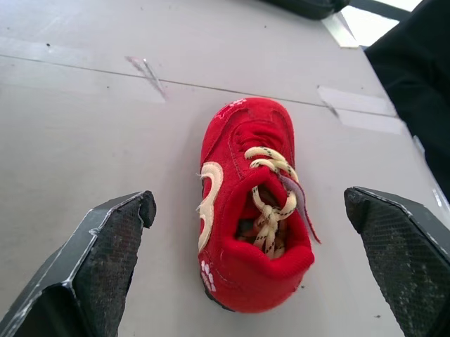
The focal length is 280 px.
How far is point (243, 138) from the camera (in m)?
0.19
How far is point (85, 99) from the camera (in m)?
0.23
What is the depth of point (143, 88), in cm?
25.5
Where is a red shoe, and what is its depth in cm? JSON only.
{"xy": [255, 253], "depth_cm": 13.3}
